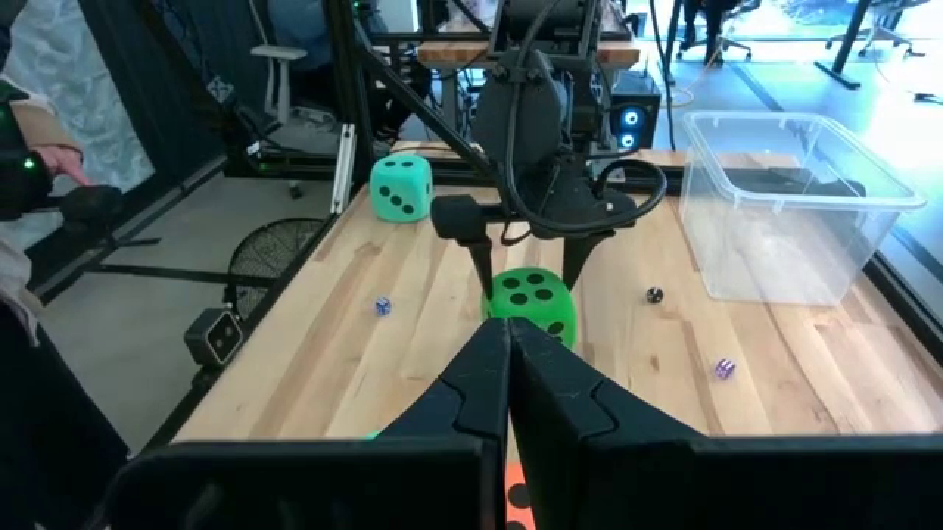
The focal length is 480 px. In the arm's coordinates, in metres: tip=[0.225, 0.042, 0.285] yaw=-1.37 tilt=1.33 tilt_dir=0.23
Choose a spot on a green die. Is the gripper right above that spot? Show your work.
Green die: pixel (532, 296)
Where the gripper would land: below the picture
Gap right in the picture ≈ 0.031 m
Gap up in the picture ≈ 0.283 m
Picture right, in the arm's axes = (cos(yaw), sin(yaw)) = (cos(-1.37), sin(-1.37)) = (0.199, -0.980)
Picture up, in the arm's axes = (-sin(yaw), cos(yaw)) = (0.980, 0.199)
Move = gap right × picture right + gap up × picture up = 0.031 × (0.199, -0.980) + 0.283 × (0.980, 0.199) = (0.284, 0.026) m
Goal = tip + move = (0.225, 0.042) + (0.284, 0.026) = (0.509, 0.068) m
Distance to move = √(0.284² + 0.026²) = 0.285 m
Lined up (within 0.02 m)? 0.285 ≥ 0.02, so no
